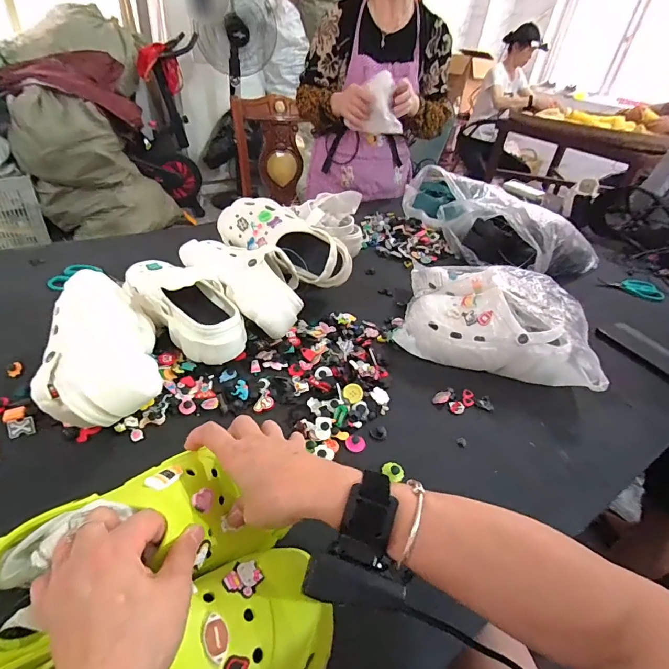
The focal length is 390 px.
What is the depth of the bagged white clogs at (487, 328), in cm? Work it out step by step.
Endpoints: (392, 335), (609, 381)
Physical size: about 39.7 cm
Size in pixels = sqrt((609 - 392)^2 + (381 - 335)^2) = 222 px
Distance = focal length * physical size / size in pixels = 390 * 39.7 / 222 = 69.7 cm
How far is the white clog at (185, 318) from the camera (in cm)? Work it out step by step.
Endpoints: (146, 260), (236, 358)
Physical size: about 21.2 cm
Size in pixels = sqrt((236 - 146)^2 + (358 - 260)^2) = 133 px
Distance = focal length * physical size / size in pixels = 390 * 21.2 / 133 = 62.2 cm
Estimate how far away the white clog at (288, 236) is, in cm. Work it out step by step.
Endpoints: (224, 208), (351, 274)
Physical size: about 26.7 cm
Size in pixels = sqrt((351 - 224)^2 + (274 - 208)^2) = 143 px
Distance = focal length * physical size / size in pixels = 390 * 26.7 / 143 = 72.8 cm
